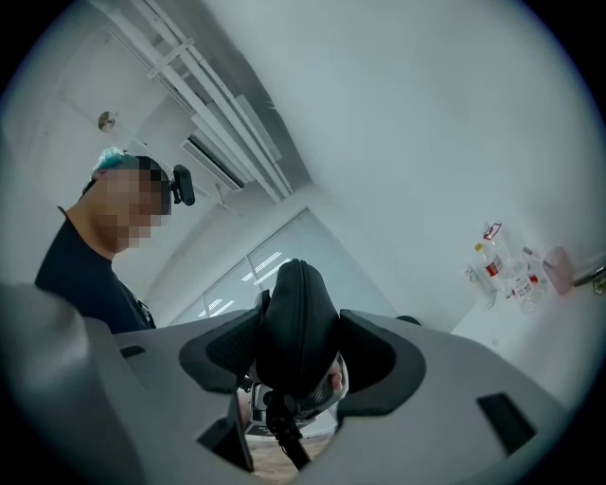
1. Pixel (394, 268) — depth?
approx. 1211 millimeters
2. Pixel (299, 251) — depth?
approx. 1758 millimeters
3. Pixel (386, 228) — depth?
approx. 966 millimeters
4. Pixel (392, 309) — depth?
approx. 1155 millimeters
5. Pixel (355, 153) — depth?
approx. 718 millimeters
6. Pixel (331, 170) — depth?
approx. 1178 millimeters
